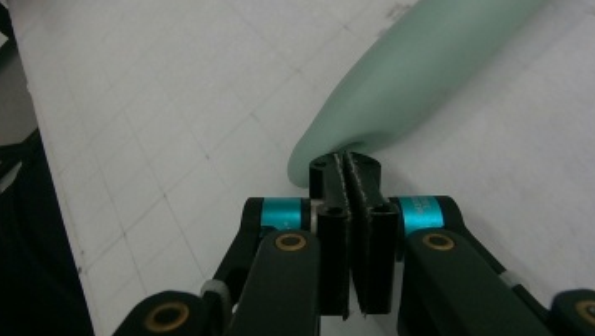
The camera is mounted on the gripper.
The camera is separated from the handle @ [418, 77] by 10 cm.
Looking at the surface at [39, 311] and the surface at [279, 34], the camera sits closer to the surface at [279, 34].
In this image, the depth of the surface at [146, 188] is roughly 15 cm.
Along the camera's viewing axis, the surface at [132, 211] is 15 cm out.
